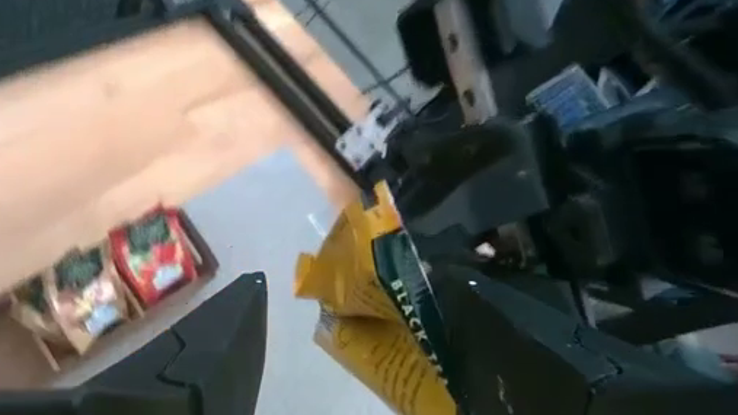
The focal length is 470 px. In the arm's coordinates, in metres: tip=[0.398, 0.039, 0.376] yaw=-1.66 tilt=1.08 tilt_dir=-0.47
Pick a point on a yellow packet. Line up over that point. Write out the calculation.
Yellow packet: at (370, 345)
Spot straight below the gripper: (351, 280)
Offset right in the image ≈ 0.011 m
Offset up in the image ≈ -0.011 m
Image right, in the arm's axes = (cos(yaw), sin(yaw)) = (cos(-1.66), sin(-1.66)) = (-0.089, -0.996)
Image up, in the arm's axes = (-sin(yaw), cos(yaw)) = (0.996, -0.089)
Move = offset right × image right + offset up × image up = 0.011 × (-0.089, -0.996) + (-0.011) × (0.996, -0.089) = (-0.012, -0.010) m
Target = tip + move = (0.398, 0.039) + (-0.012, -0.010) = (0.386, 0.029) m
Distance to move = √((-0.012)² + (-0.010)²) = 0.016 m
Lined up before the move (within 0.02 m)? 0.016 < 0.02, so yes
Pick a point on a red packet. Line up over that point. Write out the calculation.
Red packet: at (150, 246)
Spot straight below the gripper: (351, 280)
Offset right in the image ≈ 0.030 m (measured in the arm's xy plane; from this camera angle, the point appears left of the landing spot)
Offset up in the image ≈ 0.161 m
Image right, in the arm's axes = (cos(yaw), sin(yaw)) = (cos(-1.66), sin(-1.66)) = (-0.089, -0.996)
Image up, in the arm's axes = (-sin(yaw), cos(yaw)) = (0.996, -0.089)
Move = offset right × image right + offset up × image up = 0.030 × (-0.089, -0.996) + 0.161 × (0.996, -0.089) = (0.158, -0.044) m
Target = tip + move = (0.398, 0.039) + (0.158, -0.044) = (0.556, -0.005) m
Distance to move = √(0.158² + (-0.044)²) = 0.164 m
Lined up before the move (within 0.02 m)? 0.164 ≥ 0.02, so no
